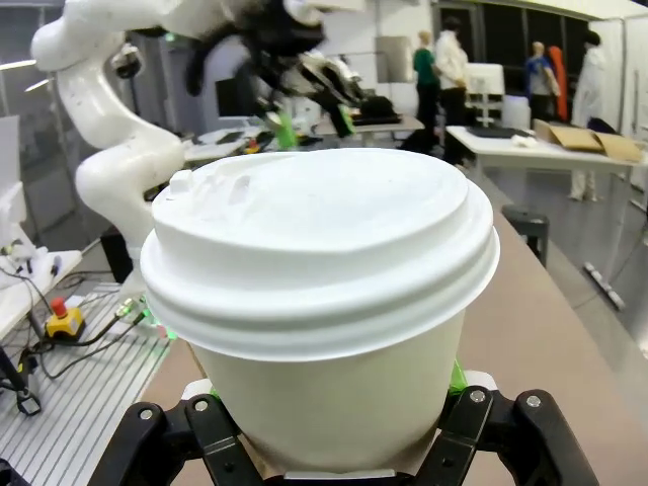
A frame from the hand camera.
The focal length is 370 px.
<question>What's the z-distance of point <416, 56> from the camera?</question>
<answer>Maybe 4187 millimetres.</answer>
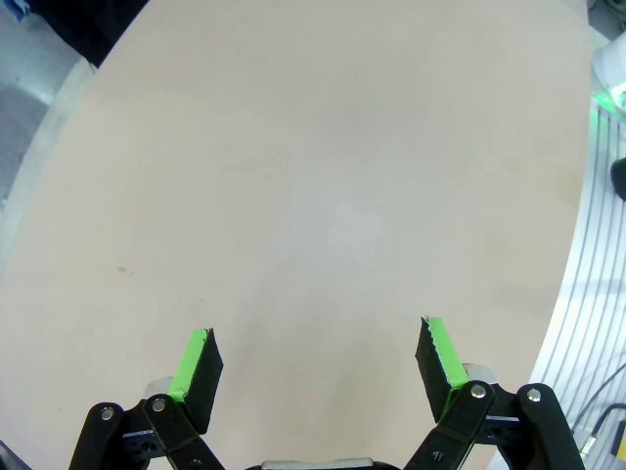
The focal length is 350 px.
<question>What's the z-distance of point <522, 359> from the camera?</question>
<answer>Maybe 308 millimetres.</answer>
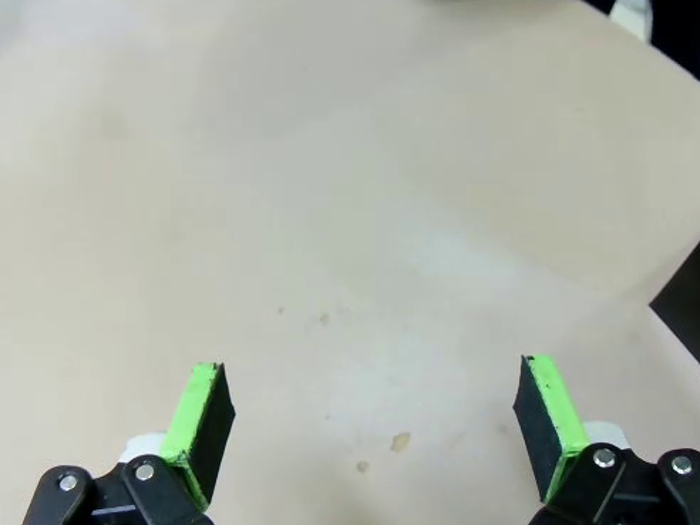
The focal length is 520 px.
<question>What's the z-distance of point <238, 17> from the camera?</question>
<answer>Maybe 415 millimetres.</answer>
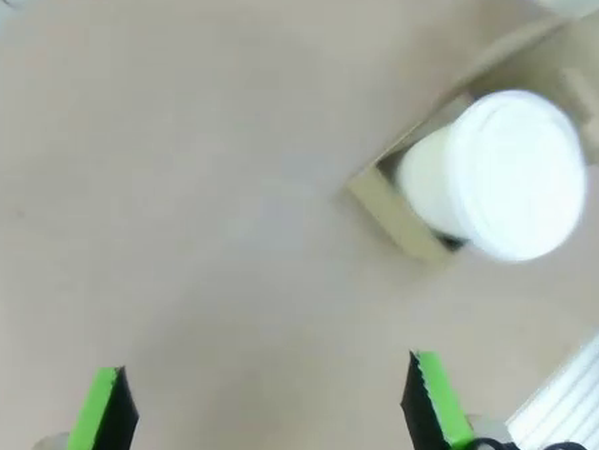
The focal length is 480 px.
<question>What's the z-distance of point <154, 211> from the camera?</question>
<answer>Maybe 386 millimetres.</answer>
